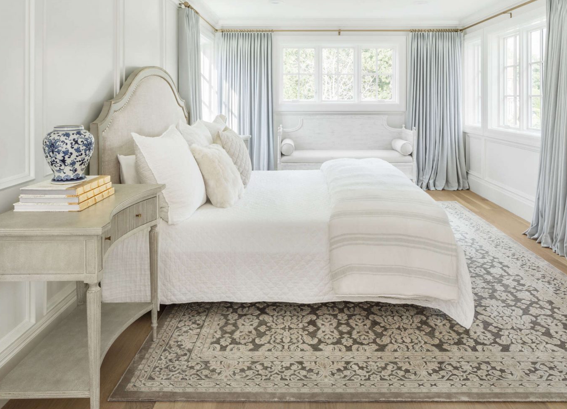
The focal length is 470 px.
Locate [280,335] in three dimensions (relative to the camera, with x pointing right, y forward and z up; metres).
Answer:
(-0.01, 2.42, -0.68)

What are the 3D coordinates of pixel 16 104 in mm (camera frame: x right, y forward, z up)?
(-1112, 1934, 416)

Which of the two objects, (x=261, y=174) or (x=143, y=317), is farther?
(x=261, y=174)

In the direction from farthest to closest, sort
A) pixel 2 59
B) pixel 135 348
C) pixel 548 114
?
pixel 548 114, pixel 135 348, pixel 2 59

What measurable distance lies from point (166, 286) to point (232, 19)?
493 centimetres

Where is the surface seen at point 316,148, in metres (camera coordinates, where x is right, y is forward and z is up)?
(0.49, 6.93, 0.83)

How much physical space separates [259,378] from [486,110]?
16.7 feet

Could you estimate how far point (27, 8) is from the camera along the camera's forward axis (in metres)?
1.98

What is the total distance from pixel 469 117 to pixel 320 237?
16.7ft

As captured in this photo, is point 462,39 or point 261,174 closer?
point 261,174

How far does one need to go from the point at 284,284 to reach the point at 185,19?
3.08 m

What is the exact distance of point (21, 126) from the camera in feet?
6.53

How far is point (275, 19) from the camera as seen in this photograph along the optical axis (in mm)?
6506

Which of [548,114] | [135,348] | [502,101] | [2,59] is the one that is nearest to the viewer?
[2,59]

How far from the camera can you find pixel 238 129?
682 centimetres

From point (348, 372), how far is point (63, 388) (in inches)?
45.4

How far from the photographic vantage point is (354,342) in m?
2.34

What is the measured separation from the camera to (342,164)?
3.97 metres

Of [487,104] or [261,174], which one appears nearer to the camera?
[261,174]

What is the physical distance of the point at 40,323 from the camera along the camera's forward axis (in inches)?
85.0

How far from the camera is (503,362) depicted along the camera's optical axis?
2.13 meters

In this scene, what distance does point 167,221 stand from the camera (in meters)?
2.55

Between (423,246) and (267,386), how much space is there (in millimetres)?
1110
